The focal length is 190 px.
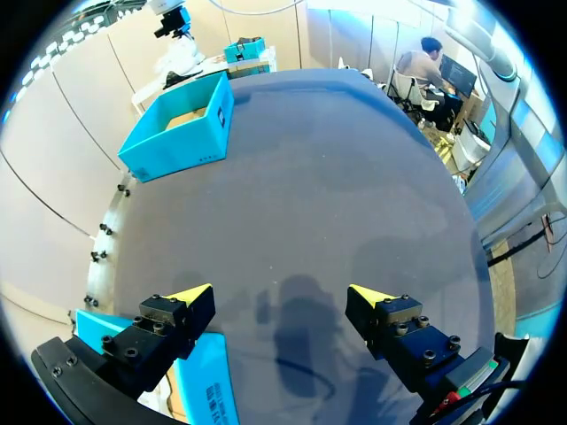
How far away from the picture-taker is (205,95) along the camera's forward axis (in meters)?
0.58

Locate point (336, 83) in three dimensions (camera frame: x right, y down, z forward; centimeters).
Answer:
(24.1, -59.1, 65.1)

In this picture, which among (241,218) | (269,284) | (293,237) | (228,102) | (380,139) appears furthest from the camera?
(228,102)

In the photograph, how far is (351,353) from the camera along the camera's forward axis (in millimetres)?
235

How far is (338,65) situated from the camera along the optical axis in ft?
4.33

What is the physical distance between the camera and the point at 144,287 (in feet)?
1.04

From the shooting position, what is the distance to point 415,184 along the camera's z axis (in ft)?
1.22

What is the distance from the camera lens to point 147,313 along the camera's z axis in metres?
0.06

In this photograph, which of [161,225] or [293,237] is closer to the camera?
[293,237]

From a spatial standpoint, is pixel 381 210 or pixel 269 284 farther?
pixel 381 210

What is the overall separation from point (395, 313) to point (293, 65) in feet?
8.24

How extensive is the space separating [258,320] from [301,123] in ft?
1.68

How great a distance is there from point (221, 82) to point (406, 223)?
64.5 cm

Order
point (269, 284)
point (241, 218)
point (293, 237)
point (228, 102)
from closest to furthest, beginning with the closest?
point (269, 284) → point (293, 237) → point (241, 218) → point (228, 102)

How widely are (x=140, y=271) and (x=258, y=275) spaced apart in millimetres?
293

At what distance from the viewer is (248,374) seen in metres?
0.23

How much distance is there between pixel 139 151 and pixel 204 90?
1.264ft

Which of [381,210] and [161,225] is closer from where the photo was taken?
[381,210]

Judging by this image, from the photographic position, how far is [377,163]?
1.348 ft

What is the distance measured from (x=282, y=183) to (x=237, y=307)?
10.52 inches

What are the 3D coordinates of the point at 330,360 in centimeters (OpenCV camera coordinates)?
(8.1, 23.7, 23.4)

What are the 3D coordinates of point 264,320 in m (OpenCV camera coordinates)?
(-0.029, 0.174, 0.279)

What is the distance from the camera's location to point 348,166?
41.3 cm
